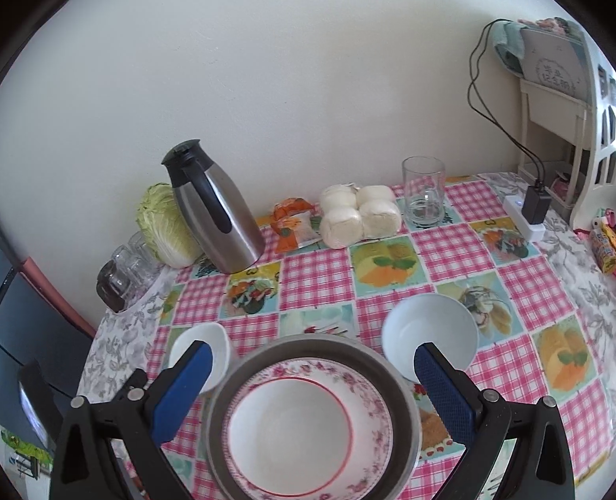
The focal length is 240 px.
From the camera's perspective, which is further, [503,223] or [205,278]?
[205,278]

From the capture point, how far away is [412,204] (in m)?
0.421

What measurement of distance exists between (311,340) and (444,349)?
0.530 feet

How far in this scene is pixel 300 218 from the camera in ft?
1.596

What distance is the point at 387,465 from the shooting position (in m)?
0.145

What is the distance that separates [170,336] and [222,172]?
0.337 m

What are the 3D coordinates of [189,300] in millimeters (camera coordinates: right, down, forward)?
(-253, 103, 468)

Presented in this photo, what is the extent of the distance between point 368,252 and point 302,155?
11.31 inches

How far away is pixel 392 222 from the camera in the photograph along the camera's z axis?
0.405 m

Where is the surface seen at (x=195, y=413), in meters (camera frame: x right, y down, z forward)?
(-0.175, 0.246, 0.281)

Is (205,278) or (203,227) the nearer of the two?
(203,227)

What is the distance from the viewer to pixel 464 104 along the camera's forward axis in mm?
428

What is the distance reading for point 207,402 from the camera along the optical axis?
29.3cm

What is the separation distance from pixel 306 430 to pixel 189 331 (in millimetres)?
228

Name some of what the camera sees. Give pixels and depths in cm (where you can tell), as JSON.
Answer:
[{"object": "large round stainless-steel basin", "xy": [406, 404], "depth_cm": 18.3}, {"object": "pale blue-white round bowl", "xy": [429, 333], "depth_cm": 25.8}, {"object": "pink floral-rimmed plate", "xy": [366, 388], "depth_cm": 21.2}, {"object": "clear glass mug", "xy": [423, 195]}]

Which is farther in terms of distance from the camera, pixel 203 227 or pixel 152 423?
pixel 203 227

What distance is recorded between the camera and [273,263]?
0.478 metres

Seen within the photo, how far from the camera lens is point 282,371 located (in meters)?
0.253
